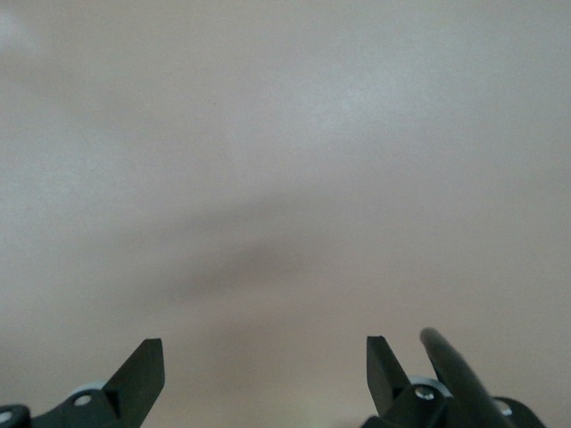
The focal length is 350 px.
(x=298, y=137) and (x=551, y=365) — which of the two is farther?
(x=551, y=365)

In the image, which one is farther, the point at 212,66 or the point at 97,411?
the point at 212,66

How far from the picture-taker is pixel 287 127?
57.3cm

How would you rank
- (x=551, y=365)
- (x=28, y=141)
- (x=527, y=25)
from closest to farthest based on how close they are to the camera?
(x=527, y=25) < (x=28, y=141) < (x=551, y=365)

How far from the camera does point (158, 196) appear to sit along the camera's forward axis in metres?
0.605

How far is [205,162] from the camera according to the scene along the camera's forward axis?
1.937 feet

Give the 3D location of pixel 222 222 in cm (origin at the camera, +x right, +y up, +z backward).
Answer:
(-11.5, -1.2, -61.0)

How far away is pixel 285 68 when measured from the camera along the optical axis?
554 millimetres

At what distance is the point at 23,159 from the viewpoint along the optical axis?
1.973 ft

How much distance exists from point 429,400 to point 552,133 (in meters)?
0.624

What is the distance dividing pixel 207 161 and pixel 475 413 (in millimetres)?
548

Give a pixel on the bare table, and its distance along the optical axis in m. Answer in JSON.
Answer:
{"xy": [285, 161], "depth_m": 0.585}

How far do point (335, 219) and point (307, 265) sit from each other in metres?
0.097

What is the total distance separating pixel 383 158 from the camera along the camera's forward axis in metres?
0.576

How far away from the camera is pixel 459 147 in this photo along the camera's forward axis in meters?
0.568

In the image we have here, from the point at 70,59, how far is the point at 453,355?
2.224 feet

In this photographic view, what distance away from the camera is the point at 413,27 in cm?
53.4

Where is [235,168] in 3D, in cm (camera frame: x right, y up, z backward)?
(-8.8, 7.9, -59.1)
